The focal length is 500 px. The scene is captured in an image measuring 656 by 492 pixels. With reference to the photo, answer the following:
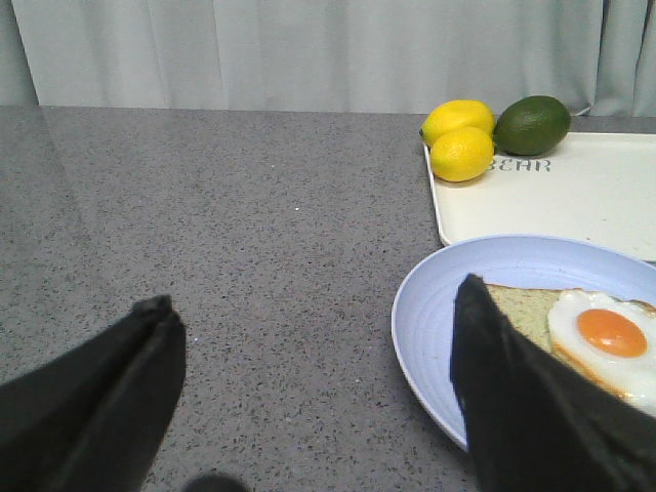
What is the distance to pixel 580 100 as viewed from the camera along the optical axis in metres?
0.71

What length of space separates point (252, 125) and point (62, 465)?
0.66 meters

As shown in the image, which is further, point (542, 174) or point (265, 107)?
point (265, 107)

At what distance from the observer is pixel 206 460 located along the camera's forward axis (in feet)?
0.94

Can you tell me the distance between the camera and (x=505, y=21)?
0.67 metres

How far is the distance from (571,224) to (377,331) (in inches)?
9.41

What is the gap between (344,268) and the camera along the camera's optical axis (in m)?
0.43

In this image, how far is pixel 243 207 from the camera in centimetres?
51.8

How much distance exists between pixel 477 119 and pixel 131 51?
19.11 inches

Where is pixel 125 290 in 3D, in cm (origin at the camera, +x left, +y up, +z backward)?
(16.5, -5.5, -41.0)

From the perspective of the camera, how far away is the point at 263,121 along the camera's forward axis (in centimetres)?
71.7

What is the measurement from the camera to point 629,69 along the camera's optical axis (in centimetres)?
67.9

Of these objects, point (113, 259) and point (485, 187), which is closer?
point (113, 259)

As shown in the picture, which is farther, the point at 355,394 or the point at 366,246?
the point at 366,246

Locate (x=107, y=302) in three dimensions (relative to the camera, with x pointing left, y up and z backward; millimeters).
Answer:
(174, -63, -397)

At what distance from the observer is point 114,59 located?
0.72m

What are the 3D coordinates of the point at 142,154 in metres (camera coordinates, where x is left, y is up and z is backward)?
(0.232, 0.086, -0.629)

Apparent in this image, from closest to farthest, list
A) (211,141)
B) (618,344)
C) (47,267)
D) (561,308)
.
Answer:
(618,344) < (561,308) < (47,267) < (211,141)

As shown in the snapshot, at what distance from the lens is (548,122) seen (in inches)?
22.36

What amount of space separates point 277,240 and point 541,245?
22.9 centimetres

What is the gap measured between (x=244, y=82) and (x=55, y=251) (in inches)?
14.81

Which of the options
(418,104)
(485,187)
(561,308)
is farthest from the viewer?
(418,104)

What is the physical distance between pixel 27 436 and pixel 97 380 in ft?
0.04
